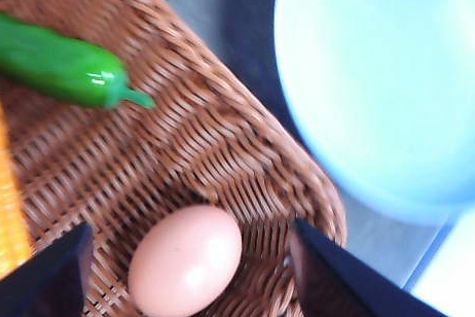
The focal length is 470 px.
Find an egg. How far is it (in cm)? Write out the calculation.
Pixel: (183, 263)
Edges: (138, 308), (231, 216)
Apparent span = sqrt((231 - 138)**2 + (308 - 216)**2) = 131 px
True span ~ 5.9 cm
Depth = focal length * true span / apparent span = 470 * 5.9 / 131 = 21.2 cm
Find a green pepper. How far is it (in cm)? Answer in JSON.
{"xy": [69, 69], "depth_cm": 22.2}
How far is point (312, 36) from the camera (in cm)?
31.7
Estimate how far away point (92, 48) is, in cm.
22.8
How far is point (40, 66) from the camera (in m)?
0.224
